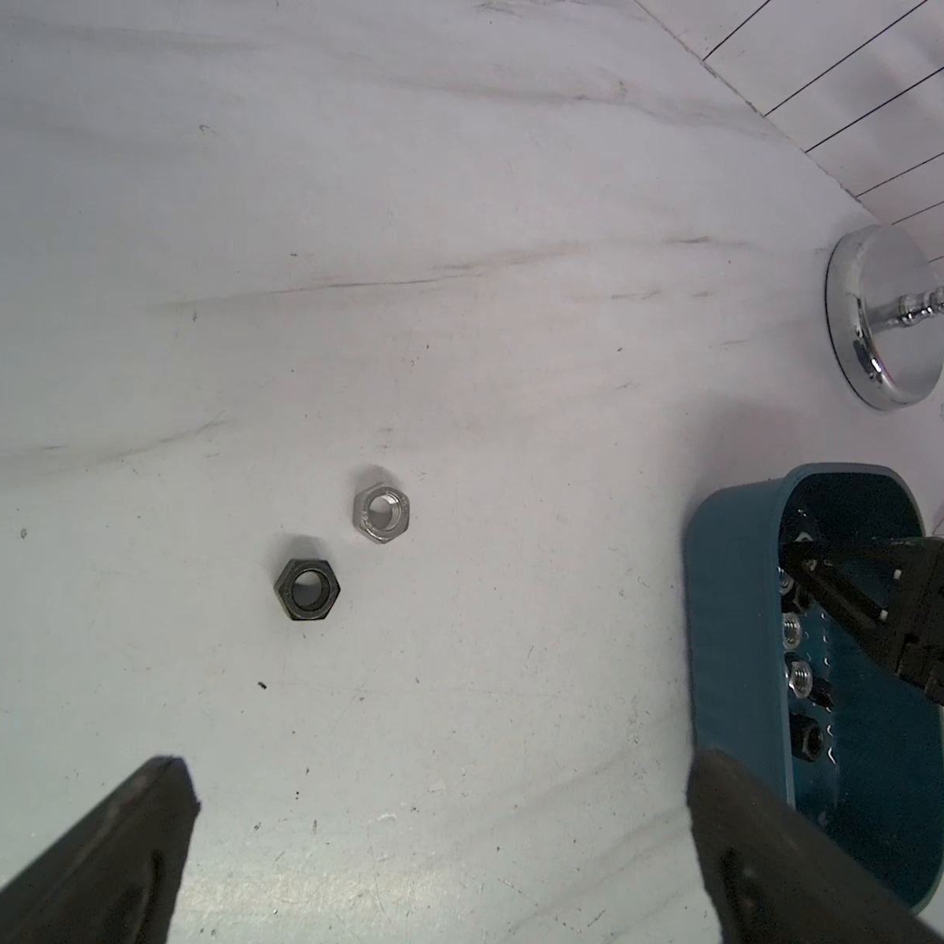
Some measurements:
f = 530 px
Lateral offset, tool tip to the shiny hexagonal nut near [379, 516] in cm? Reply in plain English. The left/right displacement of the shiny hexagonal nut near [379, 516] relative to the tool tip is 1.8 cm left.
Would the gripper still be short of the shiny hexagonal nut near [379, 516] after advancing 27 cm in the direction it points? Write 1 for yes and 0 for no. 0
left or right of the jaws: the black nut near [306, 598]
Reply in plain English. Measured against the claw, the black nut near [306, 598] lies left.
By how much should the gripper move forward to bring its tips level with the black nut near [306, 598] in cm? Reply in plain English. To be level with the black nut near [306, 598], the gripper must still advance 11.8 cm.
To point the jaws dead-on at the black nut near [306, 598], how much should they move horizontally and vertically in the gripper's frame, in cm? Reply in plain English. To line the gripper up with the black nut near [306, 598] in its own frame, it should move 4.8 cm left and 5.9 cm down.
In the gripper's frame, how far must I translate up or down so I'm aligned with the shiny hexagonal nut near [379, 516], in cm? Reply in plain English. The up/down move of the end effector in its own frame that lines it up with the shiny hexagonal nut near [379, 516] is 3.9 cm down.
